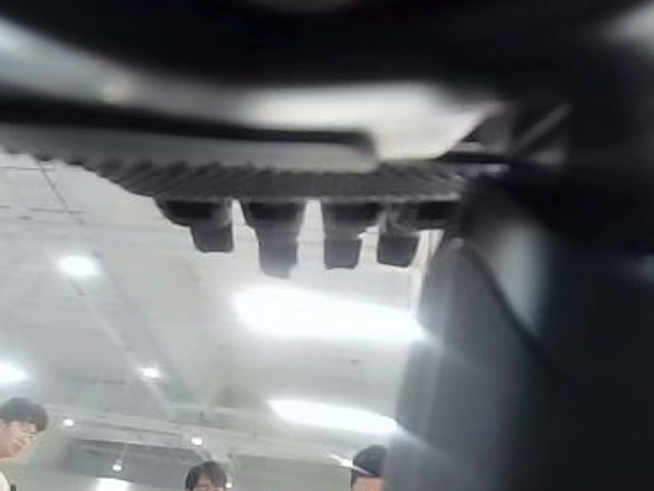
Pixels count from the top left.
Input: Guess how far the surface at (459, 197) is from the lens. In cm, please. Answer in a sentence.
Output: The surface at (459, 197) sits 6.8 cm from the camera.
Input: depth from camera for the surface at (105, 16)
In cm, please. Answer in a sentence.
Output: From the lens, the surface at (105, 16) is about 4.8 cm away.
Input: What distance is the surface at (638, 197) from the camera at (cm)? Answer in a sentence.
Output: In camera coordinates, the surface at (638, 197) has a depth of 5.3 cm.
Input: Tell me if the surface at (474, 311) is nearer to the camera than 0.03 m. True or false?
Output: False.
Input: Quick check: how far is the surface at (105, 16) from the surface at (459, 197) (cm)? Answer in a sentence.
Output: The direct distance between the surface at (105, 16) and the surface at (459, 197) works out to 4.4 cm.
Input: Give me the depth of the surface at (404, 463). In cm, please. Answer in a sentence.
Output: From where the picture was taken, the surface at (404, 463) is about 6.5 cm away.
